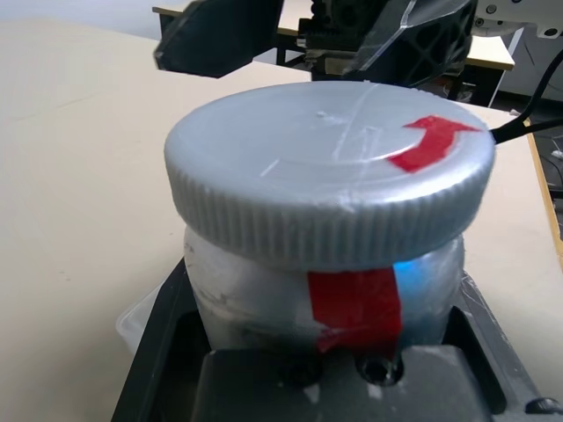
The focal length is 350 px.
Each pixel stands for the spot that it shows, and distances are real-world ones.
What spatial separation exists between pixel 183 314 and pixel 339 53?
0.149m

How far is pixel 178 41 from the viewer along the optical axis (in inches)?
5.57

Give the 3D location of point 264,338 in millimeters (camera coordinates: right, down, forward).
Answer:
(-4, 24, 66)

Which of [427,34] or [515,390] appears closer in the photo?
[515,390]

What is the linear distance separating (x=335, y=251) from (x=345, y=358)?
2.0 centimetres

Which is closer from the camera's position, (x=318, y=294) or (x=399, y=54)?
(x=318, y=294)

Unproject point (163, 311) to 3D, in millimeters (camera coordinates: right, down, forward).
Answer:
(-28, 23, 79)

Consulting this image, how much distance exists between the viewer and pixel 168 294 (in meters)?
0.083

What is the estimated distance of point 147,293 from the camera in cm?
22.6

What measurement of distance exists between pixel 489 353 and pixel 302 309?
0.129 ft

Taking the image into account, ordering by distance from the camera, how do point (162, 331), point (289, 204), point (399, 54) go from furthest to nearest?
point (399, 54), point (162, 331), point (289, 204)

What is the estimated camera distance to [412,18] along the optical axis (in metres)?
0.114

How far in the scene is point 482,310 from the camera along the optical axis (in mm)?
77

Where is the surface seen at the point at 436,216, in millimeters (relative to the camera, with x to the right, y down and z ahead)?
(24, 1, 55)

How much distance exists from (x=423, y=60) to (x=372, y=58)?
0.024m

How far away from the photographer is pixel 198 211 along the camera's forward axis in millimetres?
60

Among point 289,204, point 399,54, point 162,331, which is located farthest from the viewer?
point 399,54

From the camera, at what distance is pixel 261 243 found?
5.7 centimetres

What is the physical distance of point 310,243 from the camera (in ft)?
0.178

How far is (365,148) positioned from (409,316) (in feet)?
0.106

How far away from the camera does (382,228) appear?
53 mm

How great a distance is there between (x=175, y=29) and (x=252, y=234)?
121 millimetres

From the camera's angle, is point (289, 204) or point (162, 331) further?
point (162, 331)
